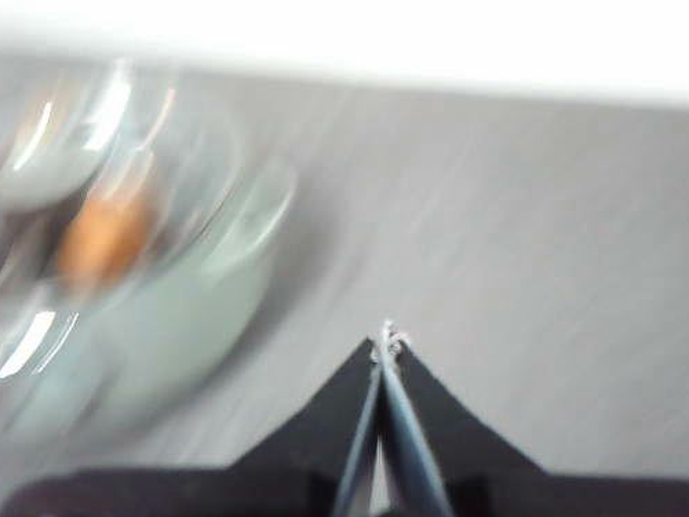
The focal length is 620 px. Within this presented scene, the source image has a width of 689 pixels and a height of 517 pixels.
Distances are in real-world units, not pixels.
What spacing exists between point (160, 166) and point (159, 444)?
228 mm

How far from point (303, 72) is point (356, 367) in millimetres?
742

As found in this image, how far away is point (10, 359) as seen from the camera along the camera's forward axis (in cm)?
40.1

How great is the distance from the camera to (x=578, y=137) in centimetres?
67.9

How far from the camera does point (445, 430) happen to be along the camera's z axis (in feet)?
0.295

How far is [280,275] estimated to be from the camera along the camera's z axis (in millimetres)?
570

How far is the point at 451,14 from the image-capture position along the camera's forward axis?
2.455 feet

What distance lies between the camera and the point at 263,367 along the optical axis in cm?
50.3

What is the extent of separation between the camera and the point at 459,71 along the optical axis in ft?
2.577

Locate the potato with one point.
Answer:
(104, 240)

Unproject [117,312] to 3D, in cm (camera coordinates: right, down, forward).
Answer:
(-14.2, 3.4, 40.6)

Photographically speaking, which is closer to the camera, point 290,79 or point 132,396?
point 132,396

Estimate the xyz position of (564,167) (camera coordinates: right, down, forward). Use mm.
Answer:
(234, -97, 646)

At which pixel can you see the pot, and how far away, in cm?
(172, 317), 43.3 cm

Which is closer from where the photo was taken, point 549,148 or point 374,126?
point 549,148

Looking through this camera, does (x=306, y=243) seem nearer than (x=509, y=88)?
Yes

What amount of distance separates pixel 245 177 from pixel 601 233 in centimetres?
33.7

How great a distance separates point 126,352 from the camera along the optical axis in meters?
0.425

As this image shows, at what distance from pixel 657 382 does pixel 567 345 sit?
0.070 metres
